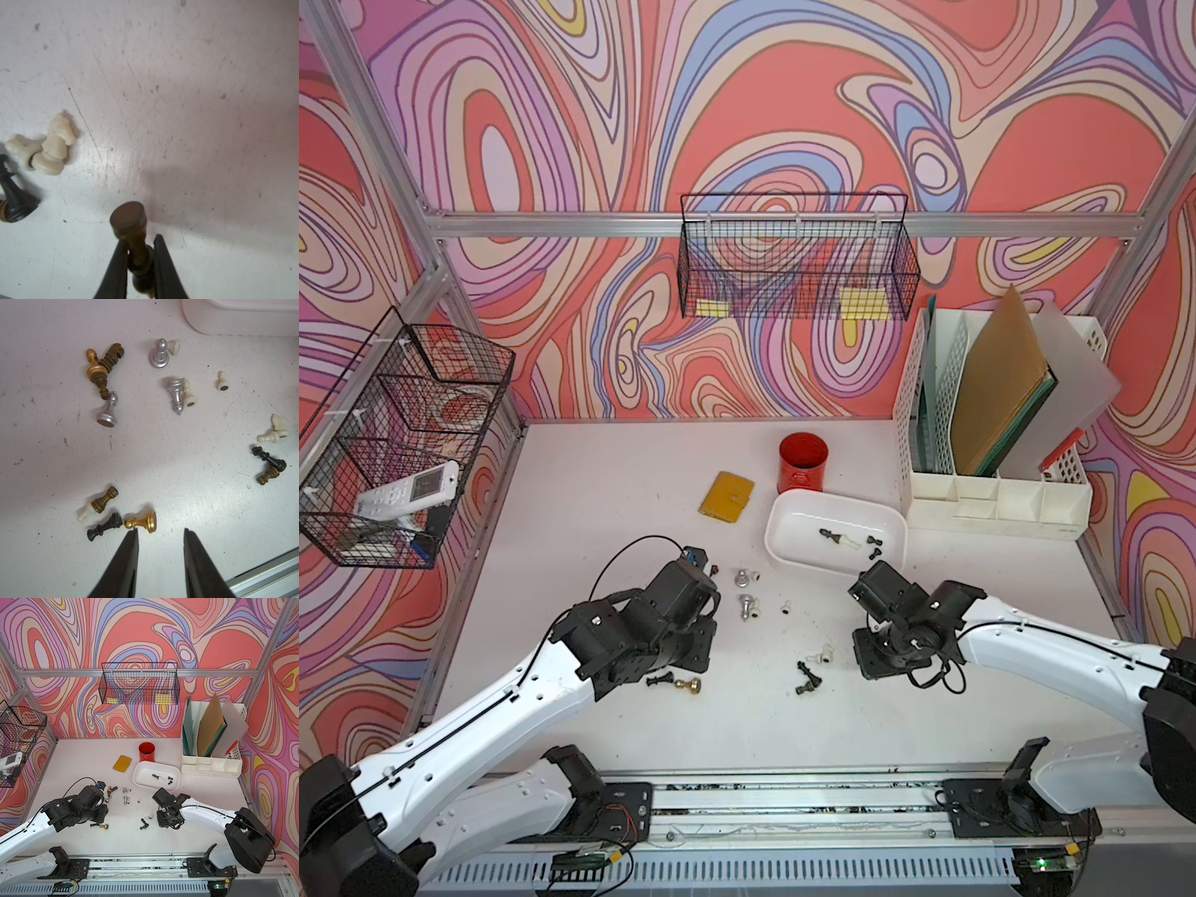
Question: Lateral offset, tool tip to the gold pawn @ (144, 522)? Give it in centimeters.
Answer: left: 1.9

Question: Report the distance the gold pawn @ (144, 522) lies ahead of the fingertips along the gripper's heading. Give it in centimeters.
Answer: 7.9

